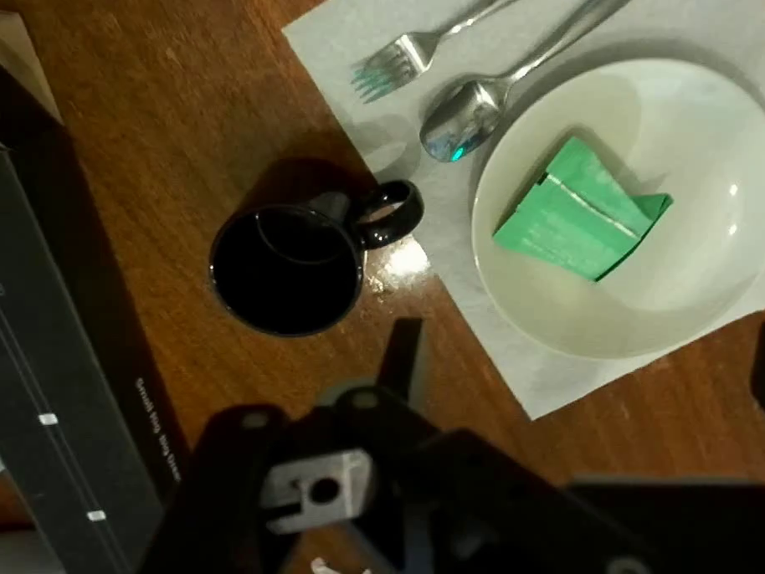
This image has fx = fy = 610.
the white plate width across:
0.22 m
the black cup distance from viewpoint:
0.42 m
